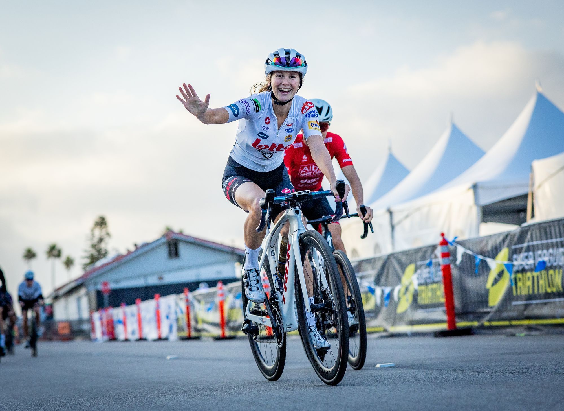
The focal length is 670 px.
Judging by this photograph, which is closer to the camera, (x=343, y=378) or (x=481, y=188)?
(x=343, y=378)

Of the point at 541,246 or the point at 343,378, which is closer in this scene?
the point at 343,378

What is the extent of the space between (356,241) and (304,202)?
684 inches

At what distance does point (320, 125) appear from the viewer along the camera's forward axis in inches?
250

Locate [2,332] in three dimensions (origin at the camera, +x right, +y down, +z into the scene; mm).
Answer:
(-5149, 2337, 12383)

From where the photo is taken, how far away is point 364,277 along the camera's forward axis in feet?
42.8

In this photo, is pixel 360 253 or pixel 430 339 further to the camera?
pixel 360 253

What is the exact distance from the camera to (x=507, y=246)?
9875 millimetres

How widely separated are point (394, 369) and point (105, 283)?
37.1 metres

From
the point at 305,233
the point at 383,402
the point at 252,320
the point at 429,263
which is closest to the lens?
the point at 383,402

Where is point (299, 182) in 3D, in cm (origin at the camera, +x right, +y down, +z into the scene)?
(17, -23, 671)

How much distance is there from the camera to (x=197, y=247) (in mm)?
49344

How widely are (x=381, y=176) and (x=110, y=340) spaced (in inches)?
565

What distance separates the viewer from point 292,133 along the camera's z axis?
16.3ft

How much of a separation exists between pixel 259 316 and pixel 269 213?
1103 mm

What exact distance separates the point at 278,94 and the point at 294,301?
1475 millimetres

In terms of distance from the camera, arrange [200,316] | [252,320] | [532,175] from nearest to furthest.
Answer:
[252,320] → [532,175] → [200,316]

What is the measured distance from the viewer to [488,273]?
10156 mm

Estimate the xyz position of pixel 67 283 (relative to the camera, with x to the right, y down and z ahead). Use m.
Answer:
(-16.34, 5.95, 51.25)

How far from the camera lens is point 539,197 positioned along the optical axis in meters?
15.2

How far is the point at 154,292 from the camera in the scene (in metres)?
47.1

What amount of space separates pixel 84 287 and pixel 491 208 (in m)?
37.0

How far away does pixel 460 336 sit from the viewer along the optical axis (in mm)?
10062
